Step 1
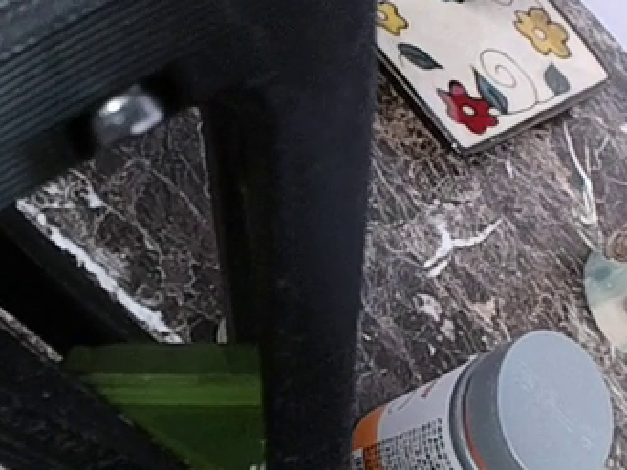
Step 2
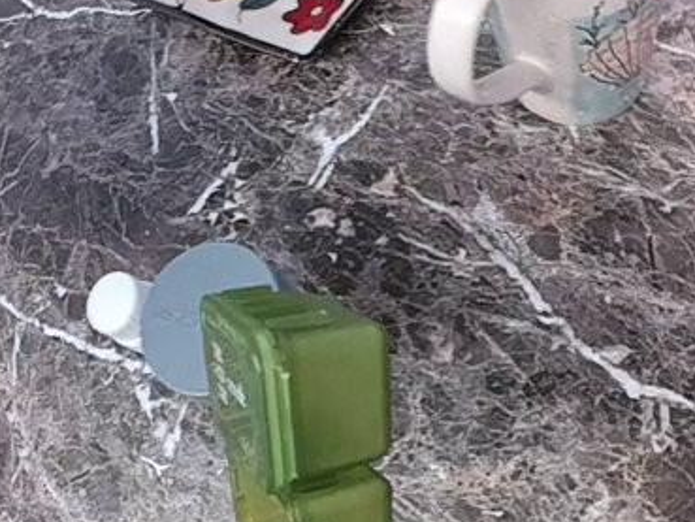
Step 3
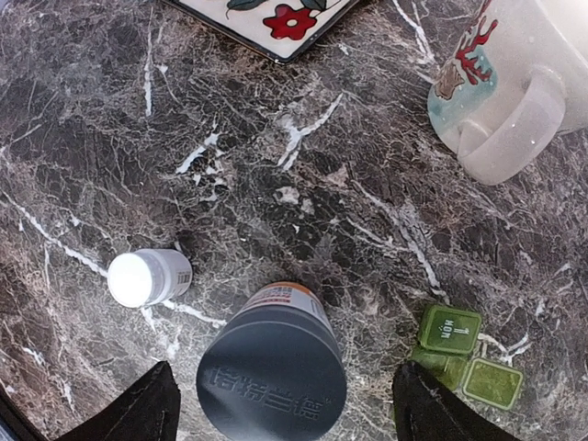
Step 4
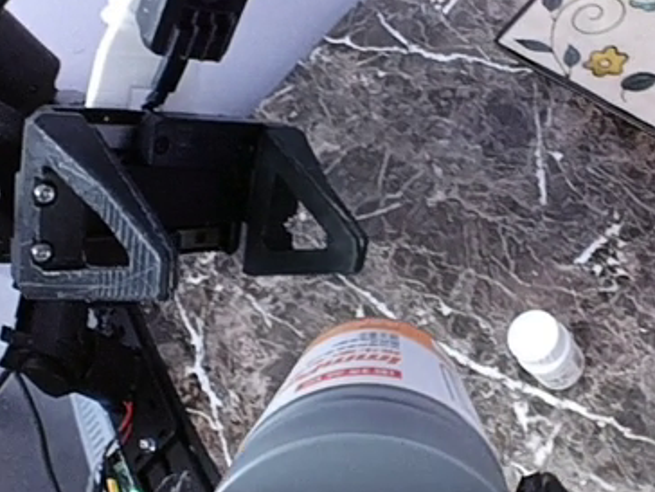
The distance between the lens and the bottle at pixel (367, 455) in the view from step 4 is 8.2 cm.
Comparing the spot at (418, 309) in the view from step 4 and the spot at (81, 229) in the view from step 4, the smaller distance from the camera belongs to the spot at (81, 229) in the view from step 4.
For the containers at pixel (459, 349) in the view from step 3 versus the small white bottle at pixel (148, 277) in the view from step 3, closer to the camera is the small white bottle.
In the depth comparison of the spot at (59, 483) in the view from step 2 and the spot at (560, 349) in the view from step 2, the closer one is the spot at (560, 349) in the view from step 2.
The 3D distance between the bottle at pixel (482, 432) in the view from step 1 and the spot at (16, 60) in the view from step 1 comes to 17.6 cm.
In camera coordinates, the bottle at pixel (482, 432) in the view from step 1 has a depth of 18.6 cm.
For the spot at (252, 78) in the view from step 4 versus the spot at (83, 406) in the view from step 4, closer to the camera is the spot at (83, 406) in the view from step 4.
